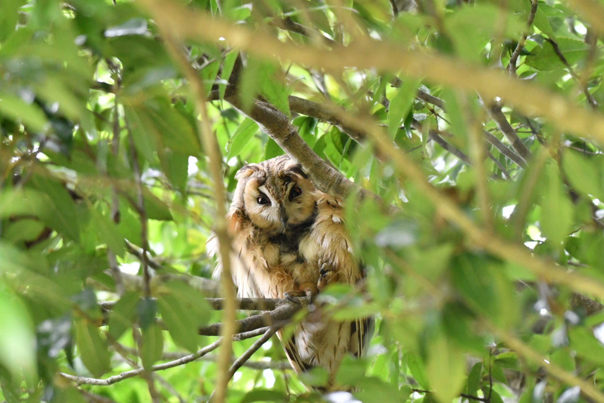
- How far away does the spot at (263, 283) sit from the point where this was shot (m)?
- ~1.105 metres
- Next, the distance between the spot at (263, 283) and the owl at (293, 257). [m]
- ~0.055 metres
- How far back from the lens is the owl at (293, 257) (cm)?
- ~109.6 centimetres
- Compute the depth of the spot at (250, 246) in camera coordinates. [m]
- ~1.112 metres
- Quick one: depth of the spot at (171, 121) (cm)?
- ~66.7 centimetres
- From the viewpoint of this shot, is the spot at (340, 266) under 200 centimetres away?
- yes
